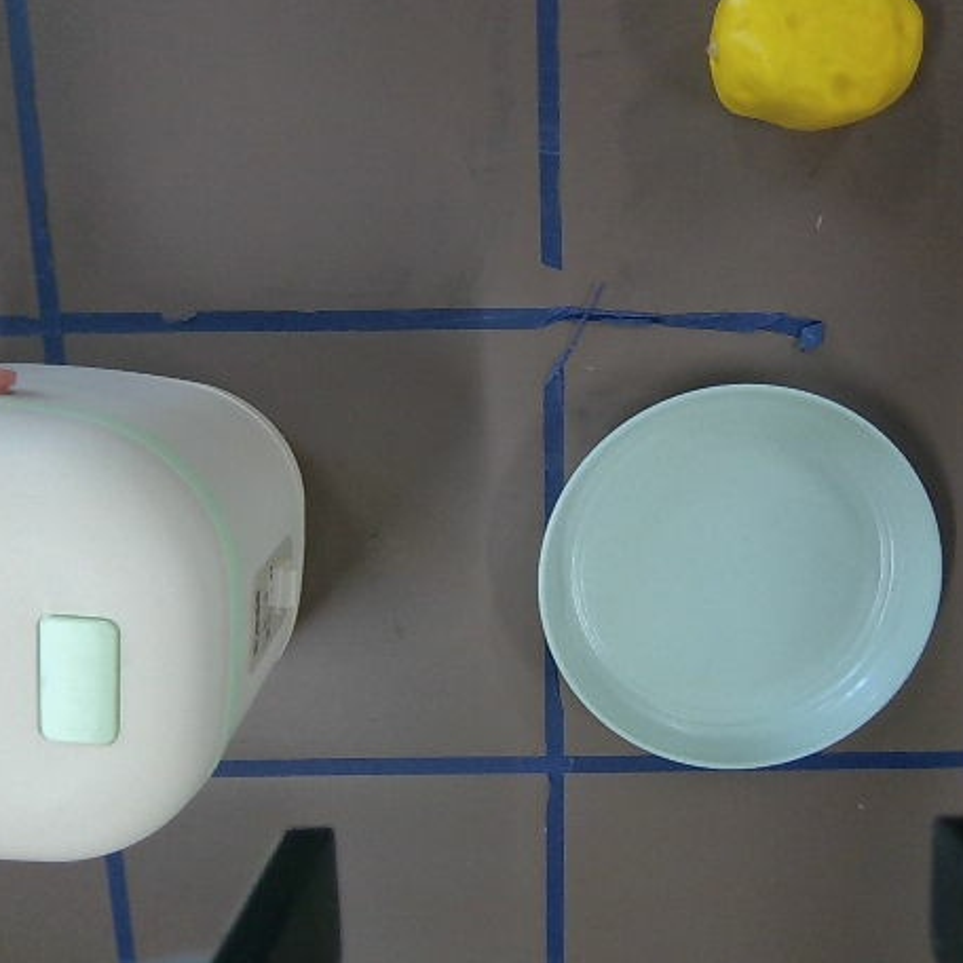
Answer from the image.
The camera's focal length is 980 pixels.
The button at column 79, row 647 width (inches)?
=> About 1.0 inches.
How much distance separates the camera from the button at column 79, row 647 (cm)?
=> The button at column 79, row 647 sits about 31.8 centimetres away.
